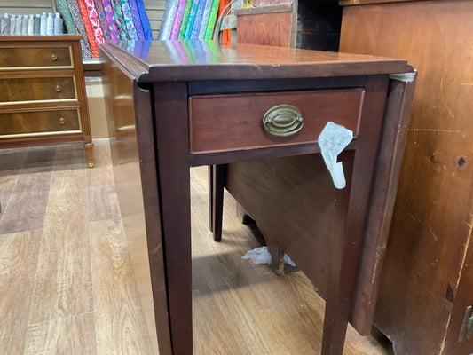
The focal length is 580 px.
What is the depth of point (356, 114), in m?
1.242
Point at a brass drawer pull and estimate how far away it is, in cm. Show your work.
Position in the image: (283, 121)
Endpoints: (263, 122), (303, 119)
Size in pixels = √((303 − 263)² + (122 − 119)²) = 40 px
Actual size ≈ 8.1 cm
Distance = focal length × actual size ÷ size in pixels = 580 × 8.1 ÷ 40 = 117.5 cm
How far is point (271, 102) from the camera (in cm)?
115.8
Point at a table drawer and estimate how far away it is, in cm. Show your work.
Position in the image: (251, 110)
Endpoints: (189, 128), (359, 106)
Size in pixels = √((359 − 189)² + (128 − 106)²) = 171 px
Actual size ≈ 34.4 cm
Distance = focal length × actual size ÷ size in pixels = 580 × 34.4 ÷ 171 = 116.7 cm
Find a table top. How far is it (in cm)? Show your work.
Position in the image: (239, 62)
Endpoints: (100, 46), (412, 67)
Size in pixels = √((412 − 100)² + (67 − 46)²) = 313 px
Actual size ≈ 63.5 cm
Distance = focal length × actual size ÷ size in pixels = 580 × 63.5 ÷ 313 = 117.7 cm
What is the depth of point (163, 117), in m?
1.090
